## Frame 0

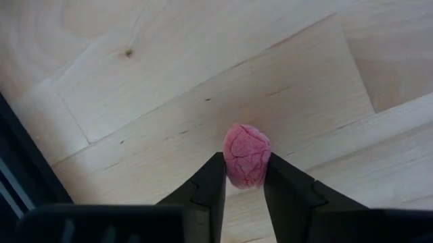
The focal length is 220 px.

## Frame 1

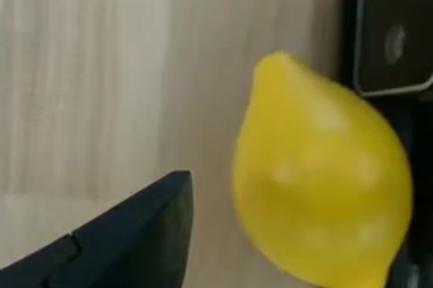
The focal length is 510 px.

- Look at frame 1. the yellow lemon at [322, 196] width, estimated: 0.046 metres.
